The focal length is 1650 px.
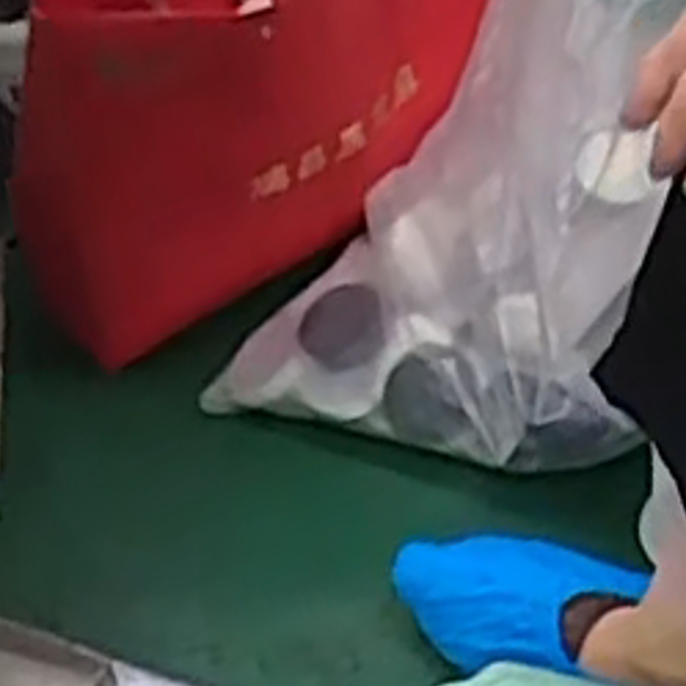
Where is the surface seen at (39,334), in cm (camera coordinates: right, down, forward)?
(-19.4, -0.5, 110.1)

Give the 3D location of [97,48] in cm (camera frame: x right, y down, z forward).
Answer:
(-13.2, -16.0, 92.6)

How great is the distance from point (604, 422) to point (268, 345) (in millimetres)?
249

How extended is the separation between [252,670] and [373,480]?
0.15m

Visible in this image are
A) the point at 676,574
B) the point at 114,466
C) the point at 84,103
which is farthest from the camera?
the point at 114,466

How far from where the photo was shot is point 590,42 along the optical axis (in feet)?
3.21

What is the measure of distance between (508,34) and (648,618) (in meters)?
0.42

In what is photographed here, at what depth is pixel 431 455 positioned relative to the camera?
108.7 cm

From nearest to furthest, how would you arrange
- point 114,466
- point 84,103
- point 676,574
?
point 676,574 → point 84,103 → point 114,466

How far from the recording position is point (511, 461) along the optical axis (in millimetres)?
1045

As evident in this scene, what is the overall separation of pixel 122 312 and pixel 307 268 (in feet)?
0.46

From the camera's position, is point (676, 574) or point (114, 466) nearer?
point (676, 574)

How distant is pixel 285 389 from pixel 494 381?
5.80 inches

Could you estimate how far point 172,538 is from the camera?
103.6 centimetres

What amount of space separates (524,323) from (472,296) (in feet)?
0.17

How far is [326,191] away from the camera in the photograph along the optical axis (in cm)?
115.4

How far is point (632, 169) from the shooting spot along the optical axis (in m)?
1.02

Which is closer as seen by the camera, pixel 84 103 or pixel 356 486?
pixel 84 103

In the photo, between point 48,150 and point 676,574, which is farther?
point 48,150

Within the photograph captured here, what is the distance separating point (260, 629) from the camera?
3.320ft

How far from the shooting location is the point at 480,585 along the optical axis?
96.7 centimetres

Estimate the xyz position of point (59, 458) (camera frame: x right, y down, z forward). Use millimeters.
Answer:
(-173, 72, 1045)

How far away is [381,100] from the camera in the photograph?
3.694 feet
